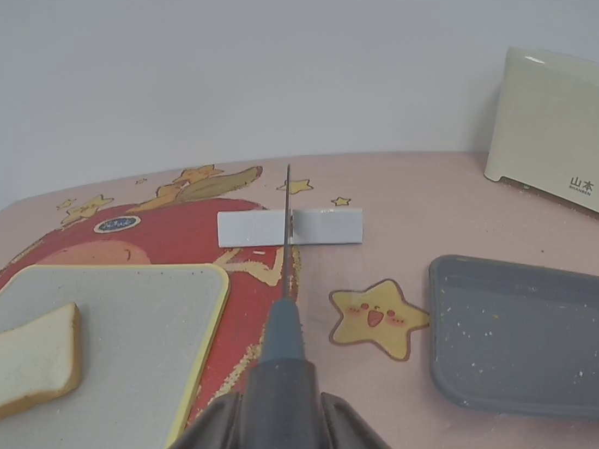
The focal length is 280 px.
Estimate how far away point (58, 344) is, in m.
0.143
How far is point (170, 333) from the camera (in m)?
0.159
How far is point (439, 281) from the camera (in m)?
0.160
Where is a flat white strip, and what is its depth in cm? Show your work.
Pixel: (327, 226)
Edge pixels: (217, 229), (362, 225)
Apparent size = √((362 − 217)² + (229 − 225)²) = 145 px
True size ≈ 11.1 cm
Distance = focal length × true size / apparent size = 280 × 11.1 / 145 = 21.4 cm
